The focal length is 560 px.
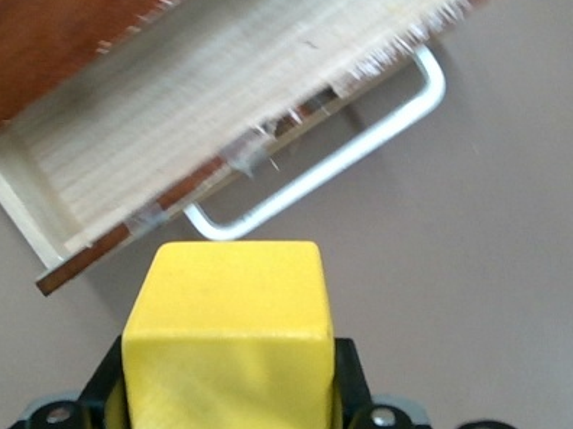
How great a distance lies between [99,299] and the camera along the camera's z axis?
48.5 centimetres

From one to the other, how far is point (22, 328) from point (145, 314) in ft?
1.32

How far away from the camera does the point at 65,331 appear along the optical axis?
1.601ft

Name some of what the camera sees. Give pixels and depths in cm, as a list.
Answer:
- drawer [243, 93]: 34.0 cm
- yellow block [229, 384]: 13.7 cm

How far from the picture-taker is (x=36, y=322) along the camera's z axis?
0.49 m

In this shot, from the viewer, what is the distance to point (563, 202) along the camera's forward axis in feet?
1.56

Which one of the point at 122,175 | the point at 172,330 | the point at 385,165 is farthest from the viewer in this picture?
the point at 385,165

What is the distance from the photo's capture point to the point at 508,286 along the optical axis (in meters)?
0.49

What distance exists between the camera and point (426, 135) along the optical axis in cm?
47.0

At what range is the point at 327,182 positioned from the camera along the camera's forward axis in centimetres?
47.3

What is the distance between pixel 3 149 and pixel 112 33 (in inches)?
4.20

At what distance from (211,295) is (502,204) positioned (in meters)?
0.39

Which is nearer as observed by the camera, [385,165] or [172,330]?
[172,330]

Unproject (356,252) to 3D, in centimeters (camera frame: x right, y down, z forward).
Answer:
(5.9, 3.1, 48.1)

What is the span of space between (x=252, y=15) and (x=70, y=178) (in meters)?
0.15

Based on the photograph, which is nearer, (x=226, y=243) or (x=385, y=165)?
(x=226, y=243)

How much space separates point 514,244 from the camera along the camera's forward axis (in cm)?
48.1

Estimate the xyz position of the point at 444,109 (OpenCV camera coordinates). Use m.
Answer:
(0.133, -0.089, 0.467)
